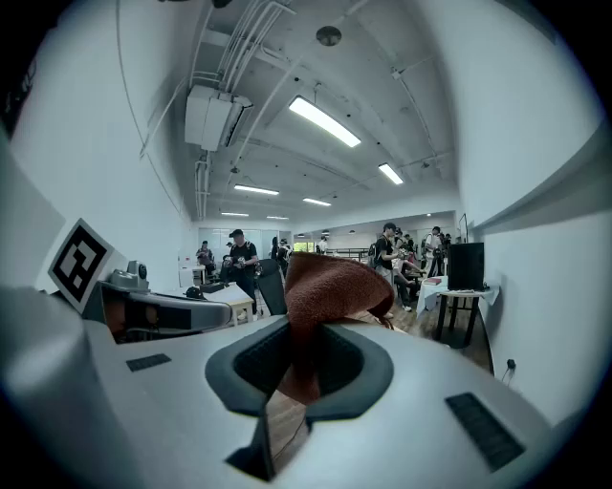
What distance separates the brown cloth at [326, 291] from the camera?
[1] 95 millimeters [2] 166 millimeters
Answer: [1] 95 millimeters
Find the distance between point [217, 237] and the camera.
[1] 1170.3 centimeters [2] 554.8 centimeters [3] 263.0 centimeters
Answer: [2] 554.8 centimeters
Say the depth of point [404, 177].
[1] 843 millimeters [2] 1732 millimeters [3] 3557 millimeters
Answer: [3] 3557 millimeters
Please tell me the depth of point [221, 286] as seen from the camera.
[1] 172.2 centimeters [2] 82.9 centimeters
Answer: [1] 172.2 centimeters
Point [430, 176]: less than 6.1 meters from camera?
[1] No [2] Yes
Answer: [2] Yes
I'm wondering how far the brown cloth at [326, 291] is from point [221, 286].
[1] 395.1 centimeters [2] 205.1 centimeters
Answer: [2] 205.1 centimeters
